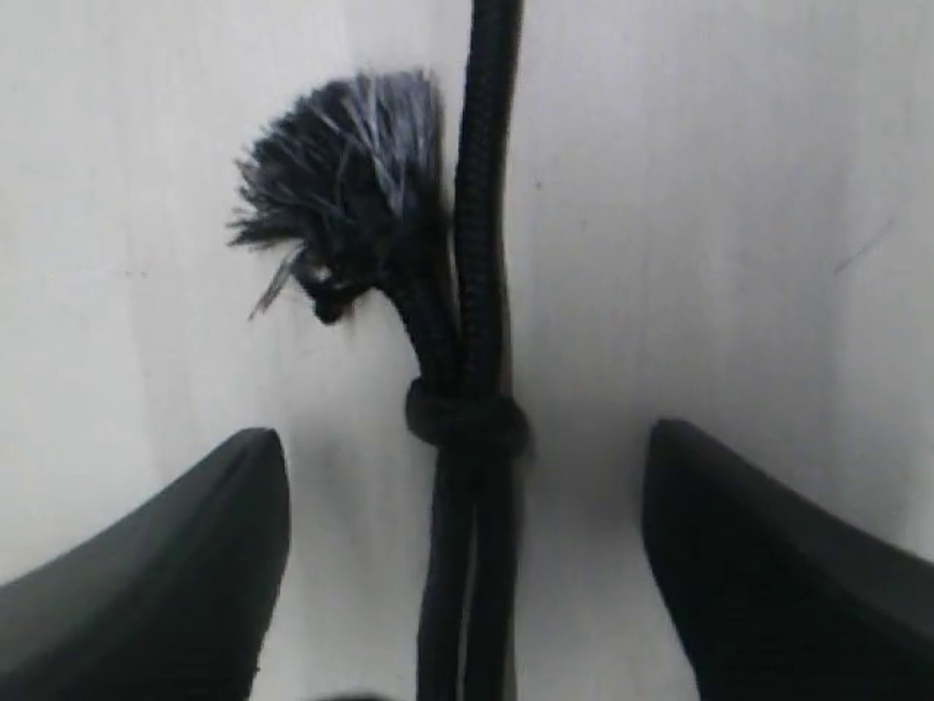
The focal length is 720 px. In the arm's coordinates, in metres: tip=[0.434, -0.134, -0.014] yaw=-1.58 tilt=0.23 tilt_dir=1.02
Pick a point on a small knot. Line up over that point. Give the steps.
Small knot: at (464, 416)
Where the gripper would land: (481, 489)
Gap right in the image ≈ -0.003 m
Gap up in the image ≈ 0.015 m
Image right, in the arm's axes = (cos(yaw), sin(yaw)) = (cos(-1.58), sin(-1.58)) = (-0.009, -1.000)
Image up, in the arm's axes = (-sin(yaw), cos(yaw)) = (1.000, -0.009)
Move = gap right * image right + gap up * image up = -0.003 * (-0.009, -1.000) + 0.015 * (1.000, -0.009) = (0.015, 0.003) m
Goal = tip + move = (0.434, -0.134) + (0.015, 0.003) = (0.449, -0.131) m
Distance to move = sqrt(0.015^2 + 0.003^2) = 0.015 m
Lined up before moving (within 0.02 m)? 0.015 < 0.02, so yes
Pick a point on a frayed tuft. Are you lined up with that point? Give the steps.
Frayed tuft: at (343, 174)
Where the gripper would land: (481, 489)
Gap right in the image ≈ -0.022 m
Gap up in the image ≈ 0.054 m
Image right, in the arm's axes = (cos(yaw), sin(yaw)) = (cos(-1.58), sin(-1.58)) = (-0.009, -1.000)
Image up, in the arm's axes = (-sin(yaw), cos(yaw)) = (1.000, -0.009)
Move = gap right * image right + gap up * image up = -0.022 * (-0.009, -1.000) + 0.054 * (1.000, -0.009) = (0.054, 0.022) m
Goal = tip + move = (0.434, -0.134) + (0.054, 0.022) = (0.488, -0.112) m
Distance to move = sqrt(0.054^2 + 0.022^2) = 0.058 m
Lined up (within 0.02 m)? 0.058 >= 0.02, so no
